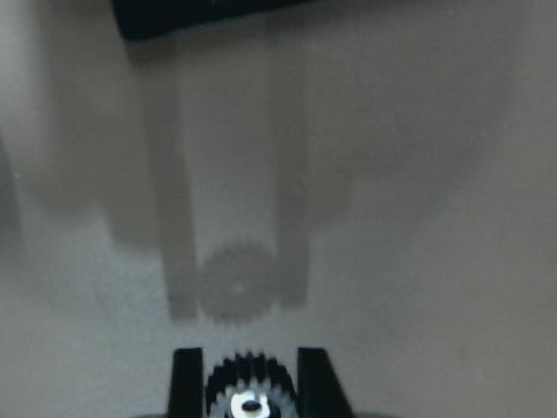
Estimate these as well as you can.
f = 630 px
depth to the small black toothed bearing gear:
5.8 inches
